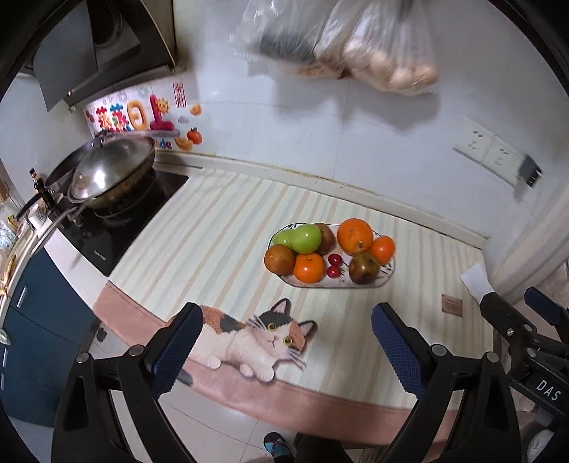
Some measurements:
Question: In photo terms, if a rope tied to the fruit plate near <386, 270> is pulled leftwards, does the fruit plate near <386, 270> move toward the centre or away from the centre?
Answer: Toward the centre

Question: Which of the brownish-red fruit near <279, 258> or the printed cat has the larger y coordinate if y increases downward in the image?
Answer: The printed cat

